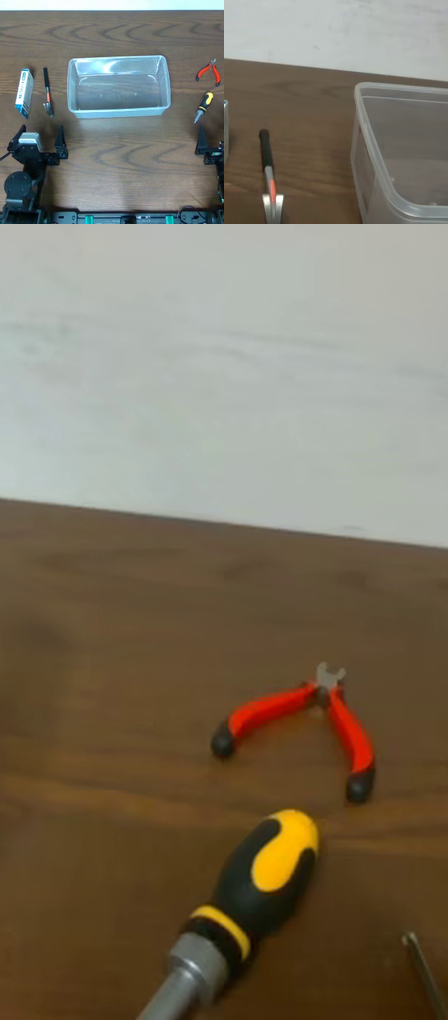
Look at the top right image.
* **pixel (358, 67) to pixel (265, 137) depth separation:** 24 centimeters
* **the white wall at (401, 13) distance from viewpoint:** 56 centimeters
* **pixel (280, 47) range from camera:** 57 centimeters
* **nearer of pixel (273, 70) and pixel (434, 210):** pixel (434, 210)
